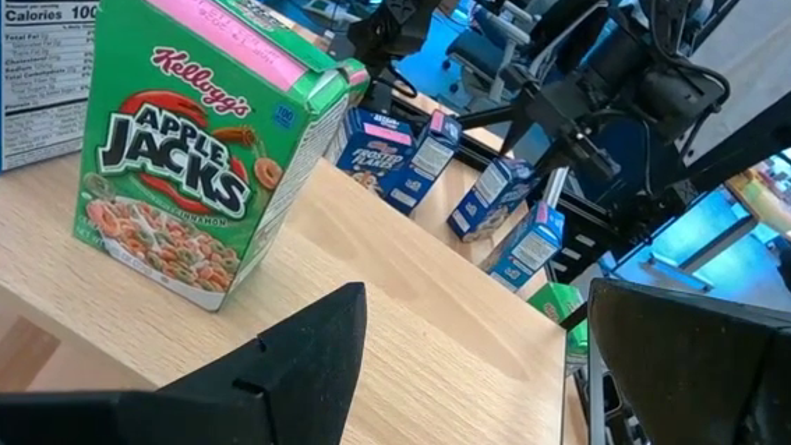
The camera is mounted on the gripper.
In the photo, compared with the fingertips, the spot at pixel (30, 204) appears higher.
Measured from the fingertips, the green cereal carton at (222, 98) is 10.8 cm away.
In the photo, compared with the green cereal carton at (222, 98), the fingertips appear lower.
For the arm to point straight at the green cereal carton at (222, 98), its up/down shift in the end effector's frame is 4.4 cm up.
